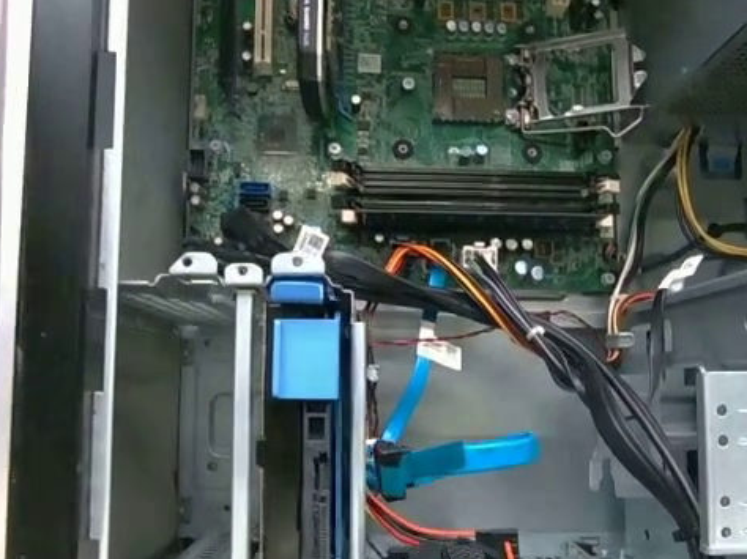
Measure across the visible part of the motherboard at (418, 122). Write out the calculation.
Physical span ≈ 23.6 cm
Endpoints: (191, 122), (609, 122)
Span in the image = 609 - 191 = 418 px
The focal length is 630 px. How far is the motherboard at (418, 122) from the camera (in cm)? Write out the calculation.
Distance from the camera = focal length × physical span / span in the image = 630 × 23.6 / 418 = 35.6 cm
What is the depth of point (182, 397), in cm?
35.1
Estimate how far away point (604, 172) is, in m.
0.36
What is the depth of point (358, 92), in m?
0.36
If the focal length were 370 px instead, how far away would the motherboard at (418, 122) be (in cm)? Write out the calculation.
Distance from the camera = focal length × physical span / span in the image = 370 × 23.6 / 418 = 20.9 cm
